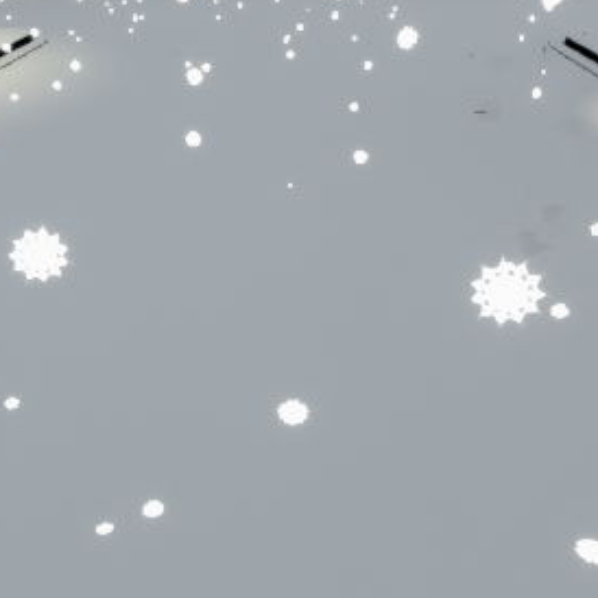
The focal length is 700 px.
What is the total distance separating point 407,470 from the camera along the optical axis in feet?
17.2

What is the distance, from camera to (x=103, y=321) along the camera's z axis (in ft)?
23.1

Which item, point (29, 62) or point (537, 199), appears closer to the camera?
point (537, 199)

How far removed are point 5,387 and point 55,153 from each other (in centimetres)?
692

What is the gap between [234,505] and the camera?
4.82 metres

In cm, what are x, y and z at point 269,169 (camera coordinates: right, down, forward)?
(-52, -200, 1142)

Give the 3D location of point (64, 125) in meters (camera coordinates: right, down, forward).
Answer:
(-4.52, -3.23, 13.46)

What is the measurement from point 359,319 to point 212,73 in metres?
12.3

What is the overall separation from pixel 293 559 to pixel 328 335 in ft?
9.43

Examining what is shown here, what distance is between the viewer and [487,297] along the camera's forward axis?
5.30 feet

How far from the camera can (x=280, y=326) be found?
7076 mm

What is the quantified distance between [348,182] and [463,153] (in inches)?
98.9

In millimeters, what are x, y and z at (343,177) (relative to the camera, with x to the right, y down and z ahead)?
(640, -1797, 11108)

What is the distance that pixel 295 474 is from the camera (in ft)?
16.8

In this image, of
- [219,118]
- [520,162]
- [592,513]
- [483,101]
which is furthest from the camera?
[483,101]

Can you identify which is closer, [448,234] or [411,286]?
[411,286]

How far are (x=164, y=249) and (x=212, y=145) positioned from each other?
4382 mm

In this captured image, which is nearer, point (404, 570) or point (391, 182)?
point (404, 570)

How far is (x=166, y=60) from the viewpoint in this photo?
19169mm

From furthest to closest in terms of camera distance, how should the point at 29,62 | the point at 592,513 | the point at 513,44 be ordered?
the point at 513,44
the point at 29,62
the point at 592,513

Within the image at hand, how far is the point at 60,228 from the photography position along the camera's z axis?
30.0 ft

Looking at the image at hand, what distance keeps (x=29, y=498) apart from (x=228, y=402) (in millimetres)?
1810

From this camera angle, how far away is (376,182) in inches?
431
